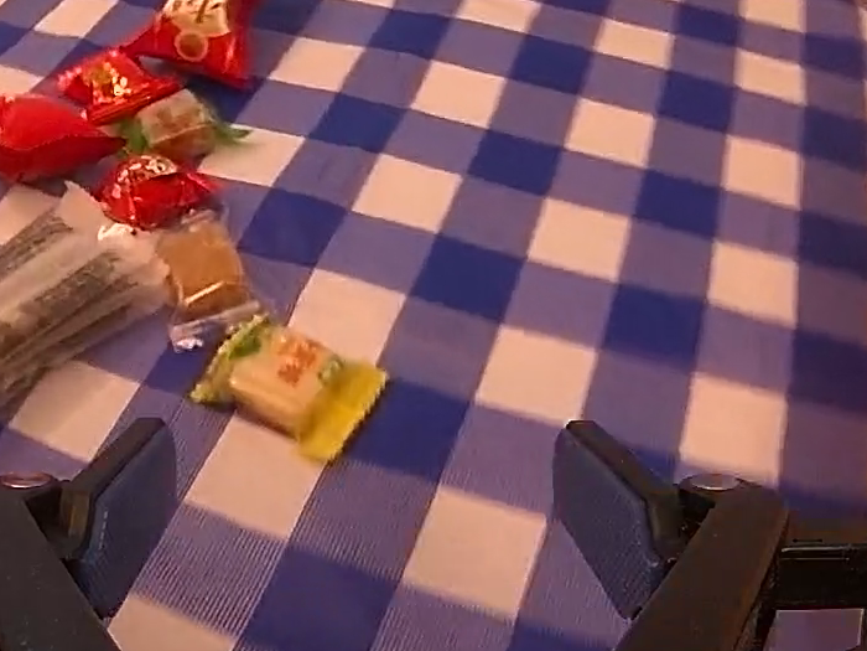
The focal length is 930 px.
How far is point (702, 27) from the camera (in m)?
0.36
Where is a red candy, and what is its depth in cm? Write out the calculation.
Location: (25, 138)
Endpoints: (27, 94), (32, 180)
Apparent size = √((32 − 27)² + (180 − 94)²) = 86 px
Physical size ≈ 2.8 cm
Depth = focal length × physical size ÷ apparent size = 930 × 2.8 ÷ 86 = 30.3 cm
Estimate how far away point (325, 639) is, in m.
0.19
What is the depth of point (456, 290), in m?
0.27
